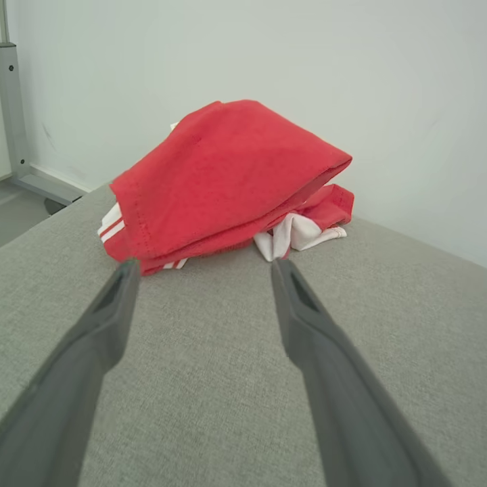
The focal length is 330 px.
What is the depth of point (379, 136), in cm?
53.6
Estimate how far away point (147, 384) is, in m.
0.214
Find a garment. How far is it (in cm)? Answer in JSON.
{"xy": [239, 168], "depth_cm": 25.5}
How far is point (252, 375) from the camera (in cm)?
22.7
